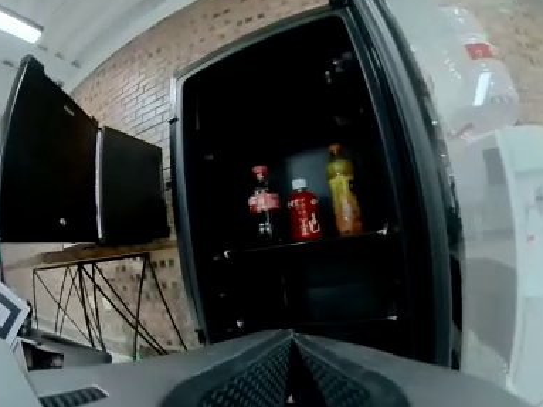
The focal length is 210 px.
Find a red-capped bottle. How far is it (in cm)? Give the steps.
Position in the image: (262, 203)
Edge pixels: (264, 166), (264, 243)
Apparent size = 243 - 166 = 77 px
Physical size ≈ 15.6 cm
Distance from the camera = focal length * physical size / apparent size = 210 * 15.6 / 77 = 42.5 cm
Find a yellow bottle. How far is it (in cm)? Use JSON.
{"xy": [348, 213], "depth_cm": 48.9}
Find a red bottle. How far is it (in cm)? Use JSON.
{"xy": [304, 203], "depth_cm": 47.0}
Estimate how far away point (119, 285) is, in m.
1.214
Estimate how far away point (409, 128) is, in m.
0.200
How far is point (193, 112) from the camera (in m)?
0.365
